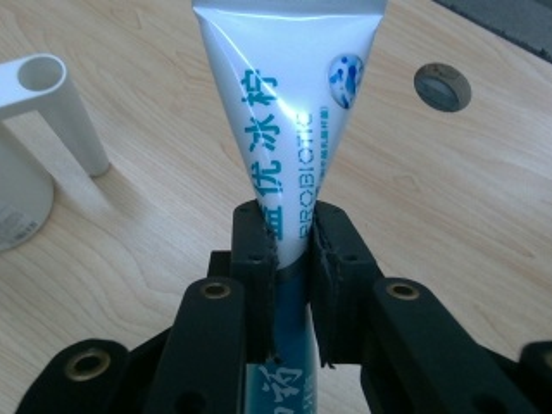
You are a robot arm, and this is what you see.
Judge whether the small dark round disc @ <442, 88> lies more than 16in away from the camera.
No
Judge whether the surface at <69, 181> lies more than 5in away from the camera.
Yes
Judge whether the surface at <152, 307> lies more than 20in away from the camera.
No
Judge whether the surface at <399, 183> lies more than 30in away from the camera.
No
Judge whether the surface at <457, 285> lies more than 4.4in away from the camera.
Yes
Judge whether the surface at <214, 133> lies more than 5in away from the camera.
Yes
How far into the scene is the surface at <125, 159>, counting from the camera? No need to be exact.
About 10in
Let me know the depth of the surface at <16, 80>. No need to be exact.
About 6in
